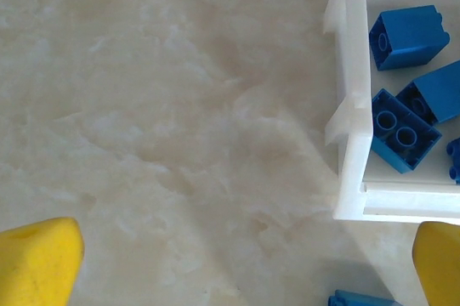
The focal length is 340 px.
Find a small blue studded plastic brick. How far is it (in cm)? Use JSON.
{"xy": [343, 303], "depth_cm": 18.7}
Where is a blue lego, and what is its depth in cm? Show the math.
Position in the image: (409, 36)
Edge pixels: (405, 9), (413, 65)
Size in the image = sqrt((413 - 405)^2 + (65 - 9)^2) = 57 px
Physical size ≈ 4.1 cm
Distance = focal length * physical size / size in the image = 340 * 4.1 / 57 = 24.5 cm
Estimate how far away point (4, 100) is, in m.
0.263
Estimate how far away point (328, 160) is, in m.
0.237
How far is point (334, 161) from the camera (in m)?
0.237
